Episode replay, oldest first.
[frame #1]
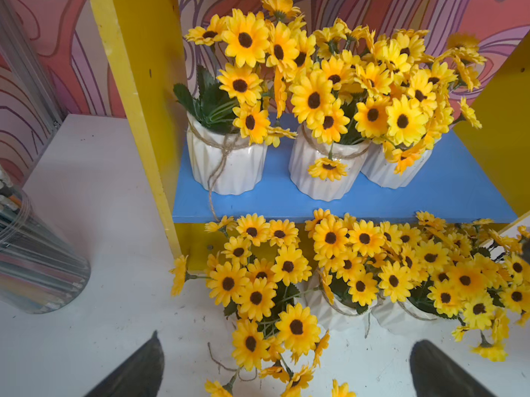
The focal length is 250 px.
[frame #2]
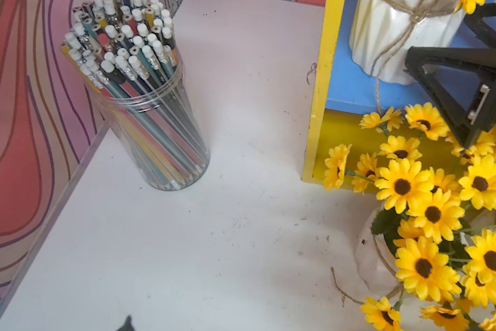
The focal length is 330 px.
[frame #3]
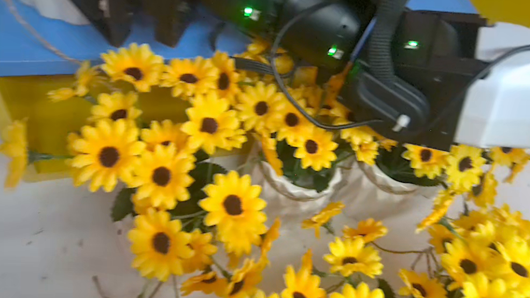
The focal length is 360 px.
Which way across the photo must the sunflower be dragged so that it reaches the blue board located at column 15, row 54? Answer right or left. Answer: left
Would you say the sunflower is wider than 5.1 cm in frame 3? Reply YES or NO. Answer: NO.
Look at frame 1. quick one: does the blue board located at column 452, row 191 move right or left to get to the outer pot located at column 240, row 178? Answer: left
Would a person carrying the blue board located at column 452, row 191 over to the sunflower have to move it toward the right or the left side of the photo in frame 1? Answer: left
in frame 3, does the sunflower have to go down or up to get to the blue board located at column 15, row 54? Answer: up
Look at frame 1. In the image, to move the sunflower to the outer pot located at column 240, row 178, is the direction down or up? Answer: up
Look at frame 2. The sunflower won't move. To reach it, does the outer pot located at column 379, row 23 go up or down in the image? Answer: down
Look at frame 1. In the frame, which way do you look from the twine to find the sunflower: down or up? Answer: down
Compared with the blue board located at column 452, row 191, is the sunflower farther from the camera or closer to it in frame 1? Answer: closer
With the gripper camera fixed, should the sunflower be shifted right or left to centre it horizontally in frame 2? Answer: left
